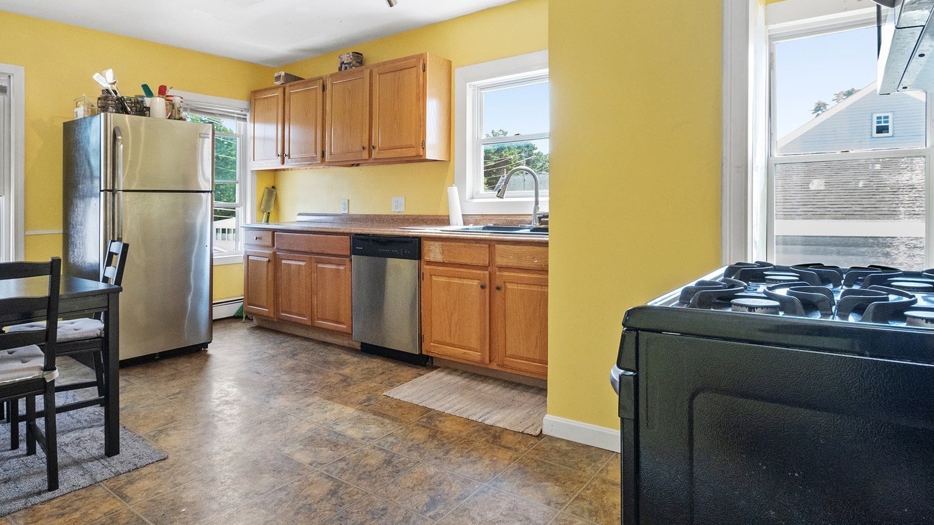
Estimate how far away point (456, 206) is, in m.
3.737
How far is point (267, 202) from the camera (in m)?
5.120
